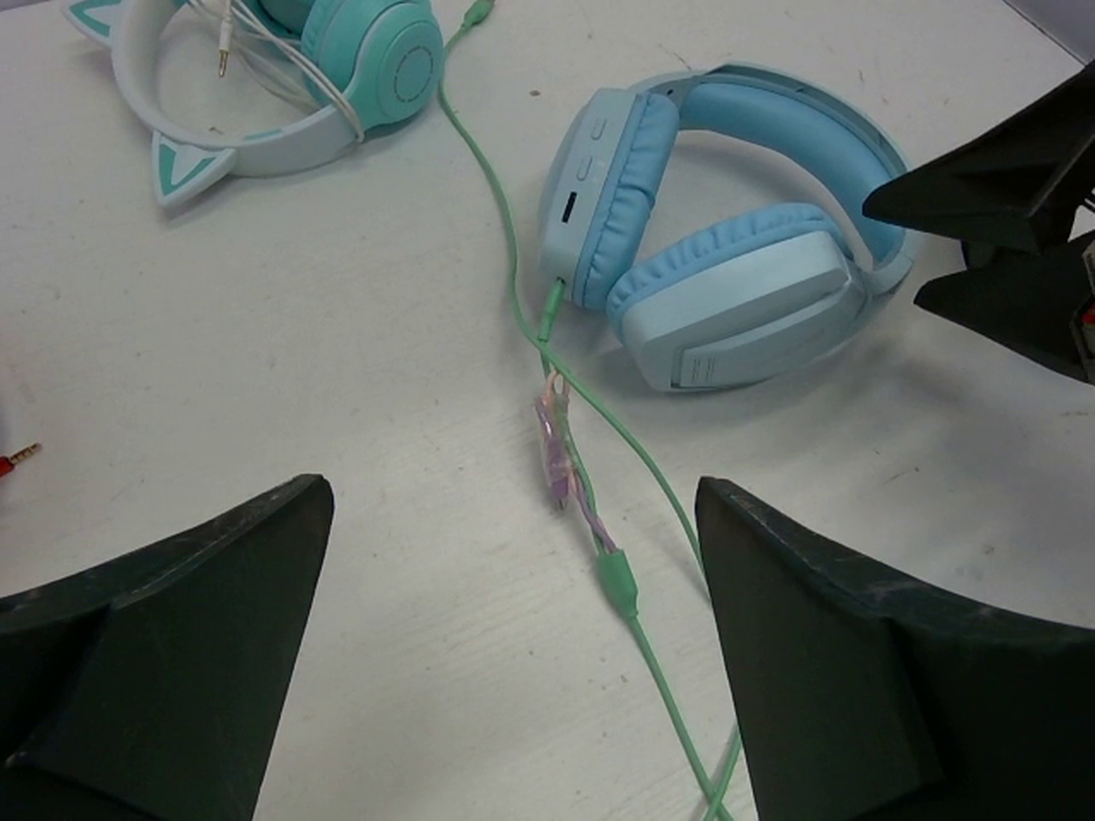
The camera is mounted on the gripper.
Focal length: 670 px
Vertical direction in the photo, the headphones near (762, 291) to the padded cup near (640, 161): up.
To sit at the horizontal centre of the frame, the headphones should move left.
